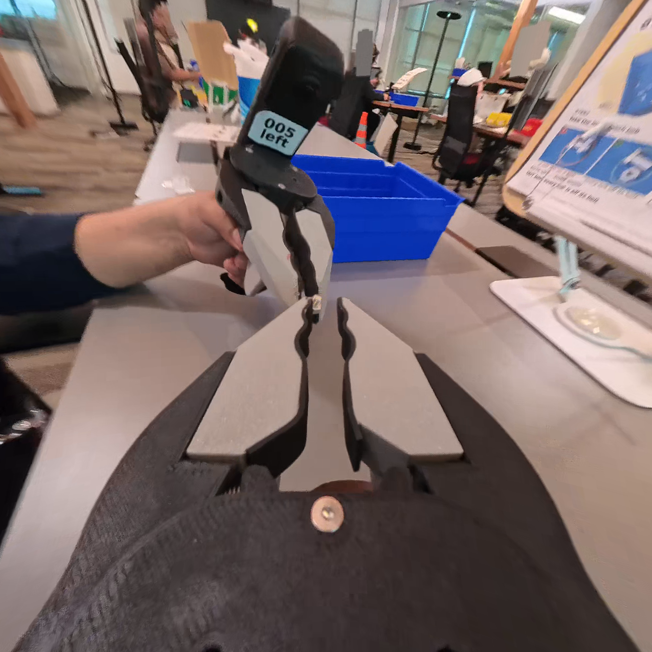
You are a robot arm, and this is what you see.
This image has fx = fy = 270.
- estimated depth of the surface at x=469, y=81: 2.58m
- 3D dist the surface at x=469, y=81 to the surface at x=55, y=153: 4.35m
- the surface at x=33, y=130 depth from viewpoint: 3.52m
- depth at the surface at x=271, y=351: 0.09m
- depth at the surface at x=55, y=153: 2.99m
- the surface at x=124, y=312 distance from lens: 0.30m
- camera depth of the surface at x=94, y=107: 4.60m
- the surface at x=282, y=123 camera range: 0.21m
